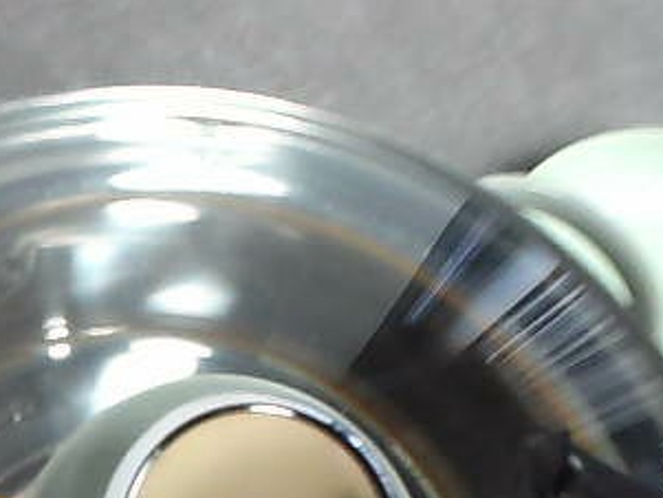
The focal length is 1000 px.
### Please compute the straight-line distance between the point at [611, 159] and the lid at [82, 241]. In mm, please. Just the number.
276

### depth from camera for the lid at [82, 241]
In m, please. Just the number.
0.241

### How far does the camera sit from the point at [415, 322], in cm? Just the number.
25.6

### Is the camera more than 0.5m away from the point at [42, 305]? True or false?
False.

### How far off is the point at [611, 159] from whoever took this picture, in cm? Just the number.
44.6

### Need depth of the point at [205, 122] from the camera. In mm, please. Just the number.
242

